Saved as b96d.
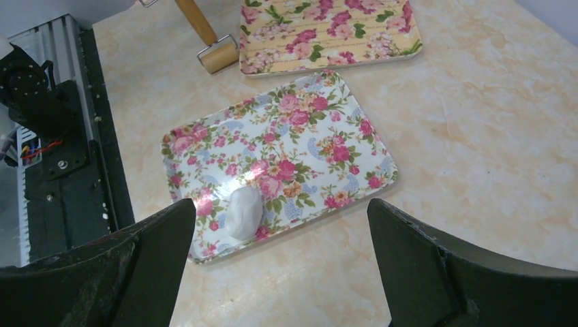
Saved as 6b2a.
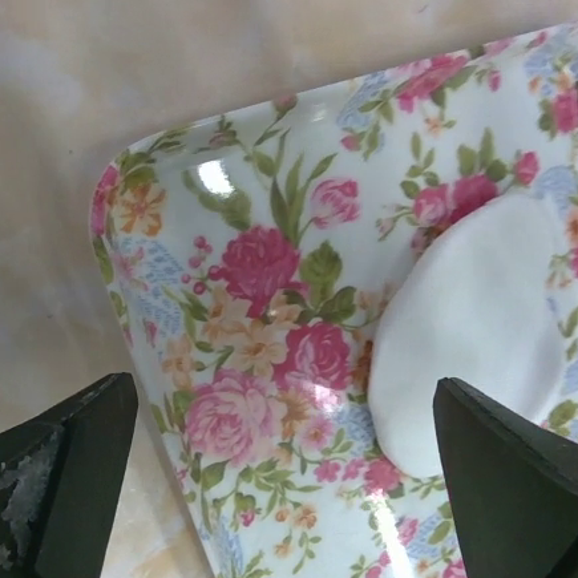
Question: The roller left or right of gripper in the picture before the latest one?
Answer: left

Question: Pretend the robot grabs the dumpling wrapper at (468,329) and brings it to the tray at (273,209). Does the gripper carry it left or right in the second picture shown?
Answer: left

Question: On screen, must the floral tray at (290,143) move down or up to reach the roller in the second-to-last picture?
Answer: up

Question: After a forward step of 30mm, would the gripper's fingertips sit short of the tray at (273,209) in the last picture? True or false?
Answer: True

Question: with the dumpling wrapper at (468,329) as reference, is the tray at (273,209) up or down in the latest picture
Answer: up

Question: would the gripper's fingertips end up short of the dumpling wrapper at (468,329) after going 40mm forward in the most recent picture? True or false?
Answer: True

